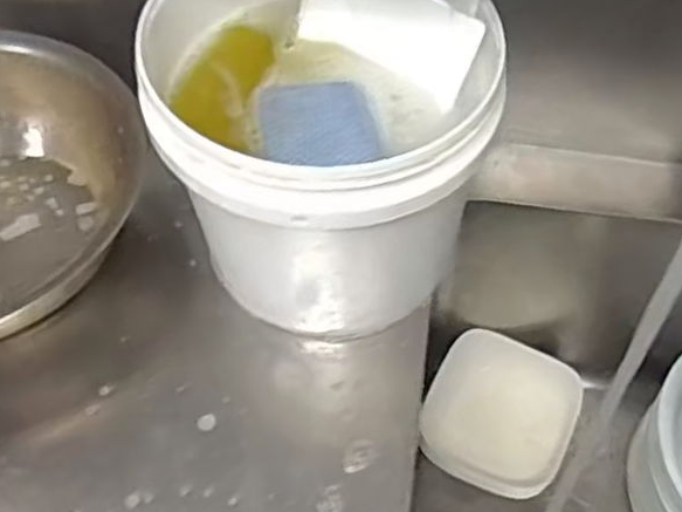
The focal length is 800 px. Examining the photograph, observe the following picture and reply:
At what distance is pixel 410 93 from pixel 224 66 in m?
0.125

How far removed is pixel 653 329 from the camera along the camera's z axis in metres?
0.496

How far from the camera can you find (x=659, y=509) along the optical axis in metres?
0.726

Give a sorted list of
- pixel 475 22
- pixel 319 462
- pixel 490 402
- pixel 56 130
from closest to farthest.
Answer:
1. pixel 475 22
2. pixel 319 462
3. pixel 56 130
4. pixel 490 402

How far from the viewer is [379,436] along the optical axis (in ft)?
1.811

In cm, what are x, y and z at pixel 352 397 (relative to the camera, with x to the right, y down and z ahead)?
(1.0, 10.0, 57.1)

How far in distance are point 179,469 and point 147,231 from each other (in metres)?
0.189

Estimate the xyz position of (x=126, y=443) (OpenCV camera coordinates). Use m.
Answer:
(-0.142, 0.127, 0.566)

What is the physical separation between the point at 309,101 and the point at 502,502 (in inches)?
19.47

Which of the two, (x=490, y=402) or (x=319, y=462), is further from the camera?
(x=490, y=402)

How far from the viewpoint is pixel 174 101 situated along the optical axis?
527mm

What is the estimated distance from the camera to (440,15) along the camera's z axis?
50.7 cm

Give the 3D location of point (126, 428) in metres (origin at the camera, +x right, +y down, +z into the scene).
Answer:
(-0.144, 0.118, 0.572)

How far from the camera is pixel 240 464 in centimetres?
55.4

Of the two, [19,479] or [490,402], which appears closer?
[19,479]

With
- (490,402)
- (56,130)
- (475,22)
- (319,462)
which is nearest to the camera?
(475,22)

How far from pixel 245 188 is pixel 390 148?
99mm

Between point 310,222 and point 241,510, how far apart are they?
20.7 centimetres

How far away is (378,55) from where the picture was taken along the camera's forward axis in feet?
1.784

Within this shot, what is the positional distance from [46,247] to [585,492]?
575mm

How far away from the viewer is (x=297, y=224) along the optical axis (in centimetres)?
46.1

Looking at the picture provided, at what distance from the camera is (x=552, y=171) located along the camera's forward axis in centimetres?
69.3
